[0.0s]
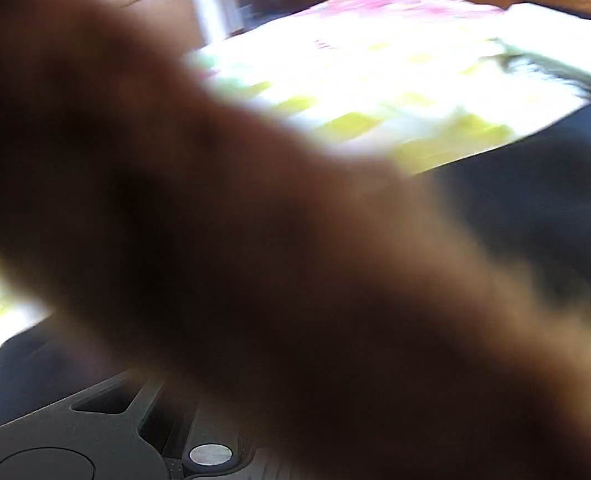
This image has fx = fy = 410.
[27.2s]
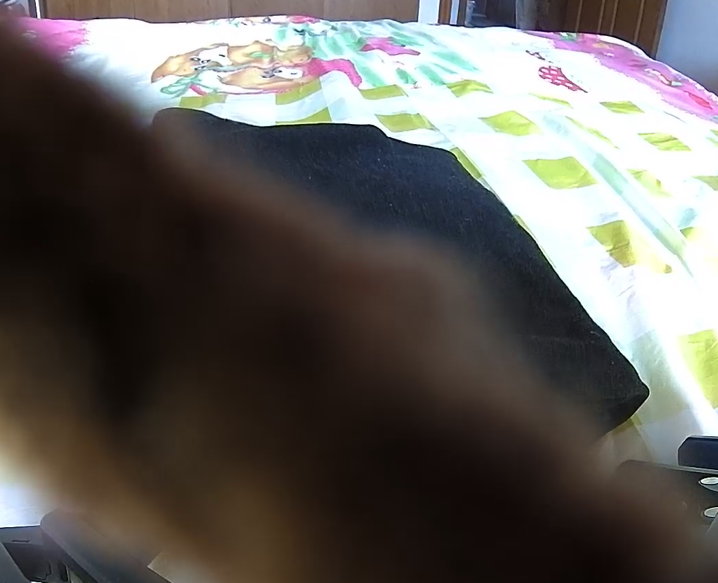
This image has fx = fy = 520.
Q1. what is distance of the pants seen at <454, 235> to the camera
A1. 9.4in

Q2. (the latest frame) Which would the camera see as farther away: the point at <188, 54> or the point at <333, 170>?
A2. The point at <188, 54>

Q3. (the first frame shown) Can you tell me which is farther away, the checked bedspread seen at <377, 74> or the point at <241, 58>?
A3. The point at <241, 58>

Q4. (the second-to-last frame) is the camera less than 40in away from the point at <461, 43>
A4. Yes

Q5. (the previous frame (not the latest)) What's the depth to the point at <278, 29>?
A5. 36.7in

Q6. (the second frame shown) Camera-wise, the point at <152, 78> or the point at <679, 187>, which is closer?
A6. The point at <679, 187>

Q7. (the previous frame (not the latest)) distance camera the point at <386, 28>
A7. 27.8in

